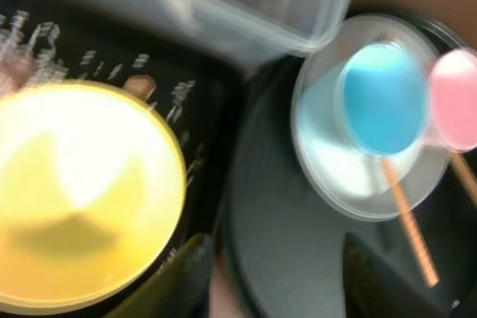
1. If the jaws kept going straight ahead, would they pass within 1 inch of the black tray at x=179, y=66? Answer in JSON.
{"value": false}
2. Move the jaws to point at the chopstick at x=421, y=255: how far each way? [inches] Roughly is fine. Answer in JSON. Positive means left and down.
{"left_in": -5, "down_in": 7}
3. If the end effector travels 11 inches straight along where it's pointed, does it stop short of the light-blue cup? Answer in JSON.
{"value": false}
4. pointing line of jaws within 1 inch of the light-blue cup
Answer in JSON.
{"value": false}
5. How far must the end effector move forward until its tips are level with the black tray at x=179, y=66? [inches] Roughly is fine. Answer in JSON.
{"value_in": 7}
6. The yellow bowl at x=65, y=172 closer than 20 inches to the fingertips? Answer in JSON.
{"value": true}
